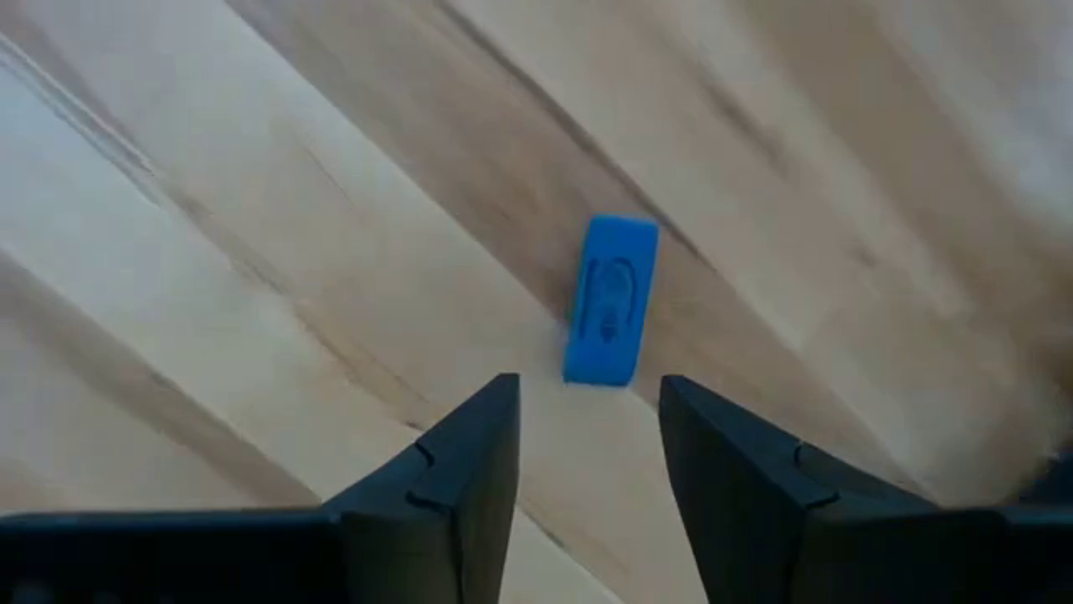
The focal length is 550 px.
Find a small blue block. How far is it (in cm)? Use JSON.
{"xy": [611, 302], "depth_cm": 15.4}
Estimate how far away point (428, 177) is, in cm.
15.0
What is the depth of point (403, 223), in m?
0.151
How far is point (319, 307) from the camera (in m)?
0.151
